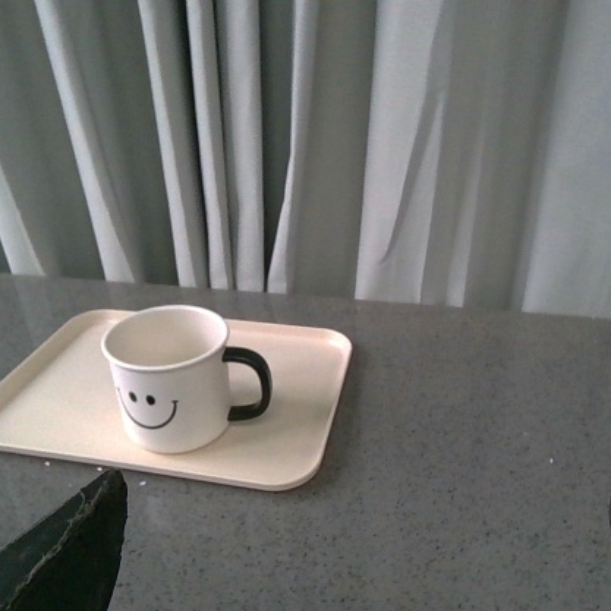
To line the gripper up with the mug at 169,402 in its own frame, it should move 12.0 cm to the left and 17.0 cm down.
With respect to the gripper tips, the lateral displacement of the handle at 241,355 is 7.0 cm to the left.
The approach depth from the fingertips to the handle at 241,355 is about 30.9 cm.
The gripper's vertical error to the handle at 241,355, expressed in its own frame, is 15.0 cm down.
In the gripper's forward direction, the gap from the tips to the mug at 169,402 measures 27.6 cm.
